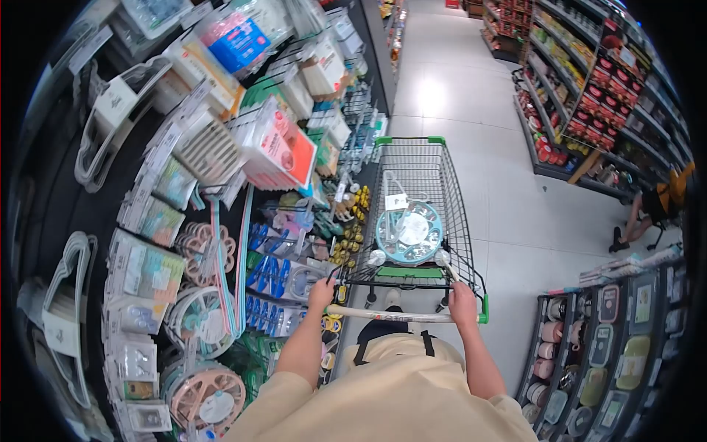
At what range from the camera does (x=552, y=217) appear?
137.8 centimetres

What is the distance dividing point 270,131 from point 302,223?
1.795 feet

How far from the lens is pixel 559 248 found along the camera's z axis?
1.293m

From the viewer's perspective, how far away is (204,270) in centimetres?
44.0

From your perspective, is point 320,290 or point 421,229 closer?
point 320,290

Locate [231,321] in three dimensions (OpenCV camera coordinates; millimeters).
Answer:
(-429, 327, 650)

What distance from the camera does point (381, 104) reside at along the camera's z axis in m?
1.769

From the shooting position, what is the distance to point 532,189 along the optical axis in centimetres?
150.8

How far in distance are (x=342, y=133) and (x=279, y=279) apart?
812mm

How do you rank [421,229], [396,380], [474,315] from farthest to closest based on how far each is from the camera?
[421,229] → [474,315] → [396,380]

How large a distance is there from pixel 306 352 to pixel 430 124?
7.261 ft

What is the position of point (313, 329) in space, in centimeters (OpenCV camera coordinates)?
(-9.8, 24.5, 49.5)

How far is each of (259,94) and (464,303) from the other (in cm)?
94.3

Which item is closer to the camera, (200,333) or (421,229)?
(200,333)

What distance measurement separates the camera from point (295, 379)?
1.042ft

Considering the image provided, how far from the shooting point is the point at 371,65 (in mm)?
1422

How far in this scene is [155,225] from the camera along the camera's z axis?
16.39 inches

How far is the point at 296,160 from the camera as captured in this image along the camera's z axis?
0.748 metres

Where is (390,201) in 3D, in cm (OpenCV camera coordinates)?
(19.4, -13.8, 121.6)

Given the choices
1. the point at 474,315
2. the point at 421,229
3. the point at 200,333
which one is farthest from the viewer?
the point at 421,229

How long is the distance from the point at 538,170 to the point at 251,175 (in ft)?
7.195

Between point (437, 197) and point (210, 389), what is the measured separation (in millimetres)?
1407
